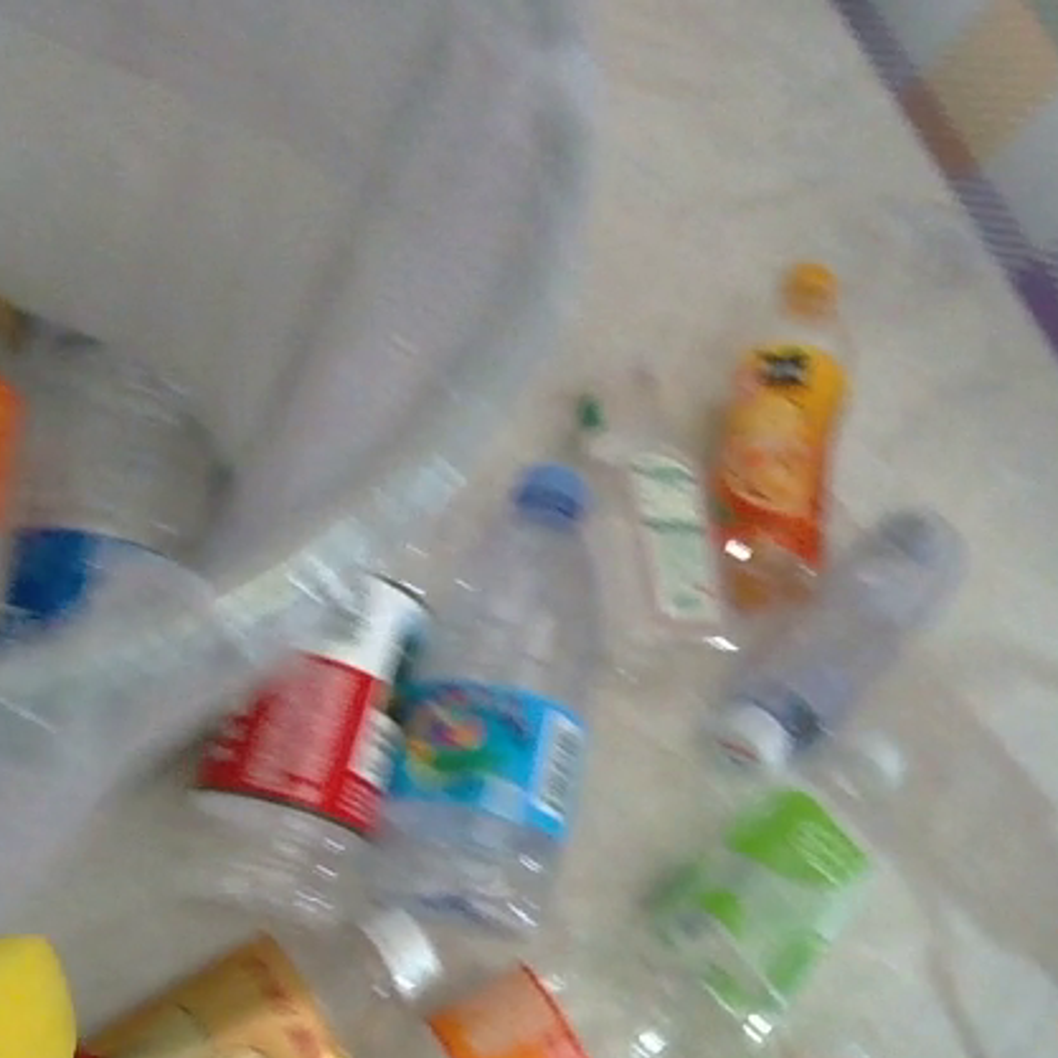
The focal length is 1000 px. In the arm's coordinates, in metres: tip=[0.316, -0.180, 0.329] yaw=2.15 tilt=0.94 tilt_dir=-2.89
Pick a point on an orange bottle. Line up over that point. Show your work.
Orange bottle: at (790, 399)
Where the gripper would land: (241, 1036)
Offset right in the image ≈ 0.228 m
Offset up in the image ≈ 0.290 m
Image right, in the arm's axes = (cos(yaw), sin(yaw)) = (cos(2.15), sin(2.15)) = (-0.547, 0.837)
Image up, in the arm's axes = (-sin(yaw), cos(yaw)) = (-0.837, -0.547)
Move = offset right × image right + offset up × image up = 0.228 × (-0.547, 0.837) + 0.290 × (-0.837, -0.547) = (-0.367, 0.032) m
Goal = tip + move = (0.316, -0.180) + (-0.367, 0.032) = (-0.051, -0.148) m
Length of the move = √((-0.367)² + 0.032²) = 0.368 m
Already lined up (within 0.02 m)? 0.368 ≥ 0.02, so no
